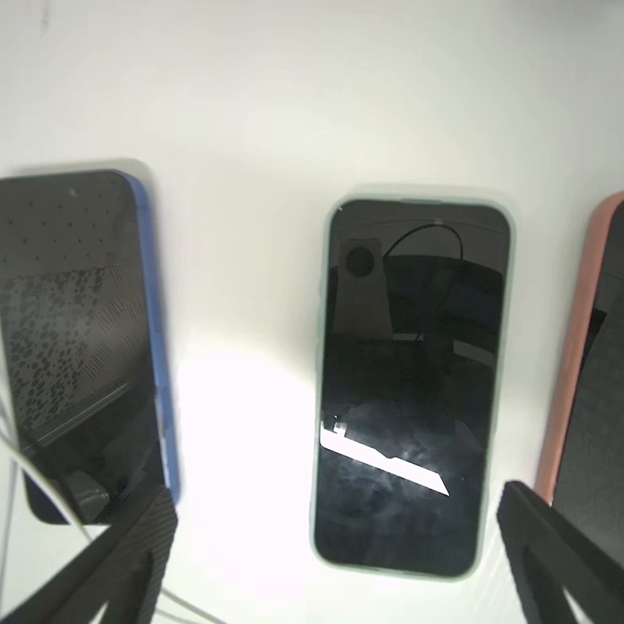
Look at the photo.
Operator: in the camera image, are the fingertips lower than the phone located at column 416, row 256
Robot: yes
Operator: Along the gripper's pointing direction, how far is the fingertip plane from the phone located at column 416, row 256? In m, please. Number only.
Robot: 0.07
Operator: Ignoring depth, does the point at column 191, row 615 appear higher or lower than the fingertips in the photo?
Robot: lower
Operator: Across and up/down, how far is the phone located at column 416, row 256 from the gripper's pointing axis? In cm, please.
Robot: 3 to the right and 4 up
